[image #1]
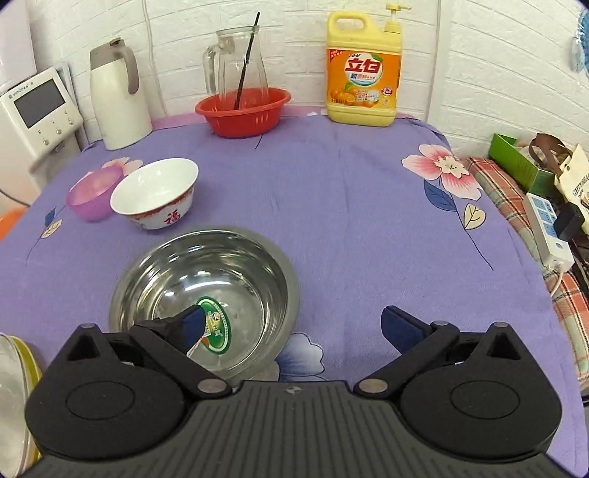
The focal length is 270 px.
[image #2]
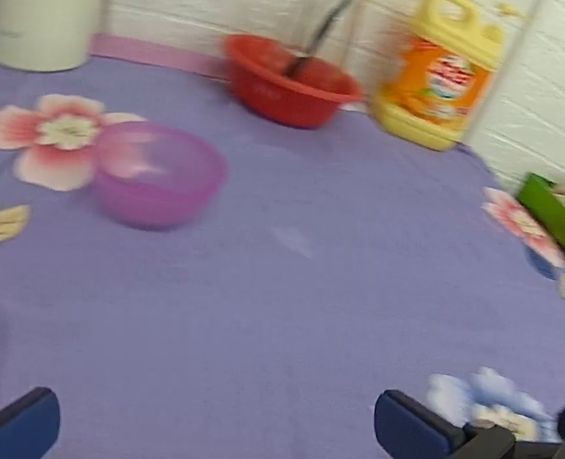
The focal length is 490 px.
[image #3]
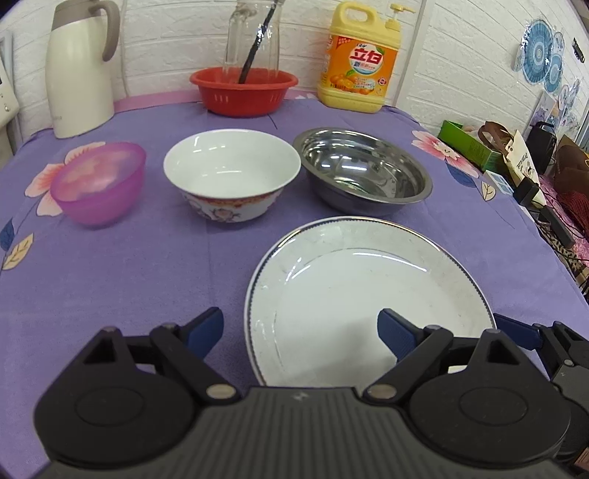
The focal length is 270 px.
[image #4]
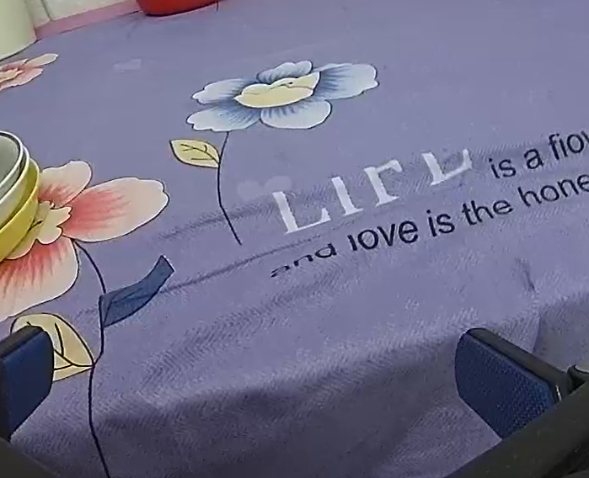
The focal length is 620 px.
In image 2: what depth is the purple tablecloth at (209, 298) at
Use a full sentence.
Relative to the camera, the purple tablecloth at (209, 298) sits at a depth of 30.9 centimeters.
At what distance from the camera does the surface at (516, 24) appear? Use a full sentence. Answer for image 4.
Seen from the camera, the surface at (516, 24) lies at a depth of 47.8 centimeters.
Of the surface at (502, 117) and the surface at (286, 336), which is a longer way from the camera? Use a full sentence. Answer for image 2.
Between the surface at (286, 336) and the surface at (502, 117), the one that lies farther from the camera is the surface at (502, 117).
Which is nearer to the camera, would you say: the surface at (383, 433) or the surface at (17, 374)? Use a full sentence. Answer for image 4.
Of the surface at (383, 433) and the surface at (17, 374), the shallower in depth is the surface at (17, 374).
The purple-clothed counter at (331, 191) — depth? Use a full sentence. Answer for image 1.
The camera depth at the purple-clothed counter at (331, 191) is 33.4 centimeters.
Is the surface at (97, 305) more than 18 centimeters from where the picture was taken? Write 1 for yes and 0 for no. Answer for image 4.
1
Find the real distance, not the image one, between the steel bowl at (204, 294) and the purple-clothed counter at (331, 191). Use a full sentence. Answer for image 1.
The actual distance between the steel bowl at (204, 294) and the purple-clothed counter at (331, 191) is close to 19.5 centimeters.
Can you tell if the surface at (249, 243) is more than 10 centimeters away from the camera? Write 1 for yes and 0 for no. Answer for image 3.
1
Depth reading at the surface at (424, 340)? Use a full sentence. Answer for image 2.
The camera is separated from the surface at (424, 340) by 36.1 centimeters.
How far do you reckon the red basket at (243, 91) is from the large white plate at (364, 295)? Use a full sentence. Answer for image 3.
distance from the red basket at (243, 91) to the large white plate at (364, 295) is roughly 32.7 centimeters
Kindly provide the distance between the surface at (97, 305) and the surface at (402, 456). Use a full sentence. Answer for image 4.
The real-world distance between the surface at (97, 305) and the surface at (402, 456) is approximately 14.1 centimeters.
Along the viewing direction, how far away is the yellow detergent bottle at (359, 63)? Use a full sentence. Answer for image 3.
From the lens, the yellow detergent bottle at (359, 63) is about 43.3 centimeters away.
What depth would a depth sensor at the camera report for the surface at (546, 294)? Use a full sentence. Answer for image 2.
The estimated depth of the surface at (546, 294) from the camera is 50.6 centimeters.
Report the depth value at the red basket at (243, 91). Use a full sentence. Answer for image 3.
The camera is separated from the red basket at (243, 91) by 34.4 centimeters.
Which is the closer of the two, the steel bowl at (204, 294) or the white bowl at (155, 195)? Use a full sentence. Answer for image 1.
Looking at the steel bowl at (204, 294) and the white bowl at (155, 195), the camera sits closer to the steel bowl.
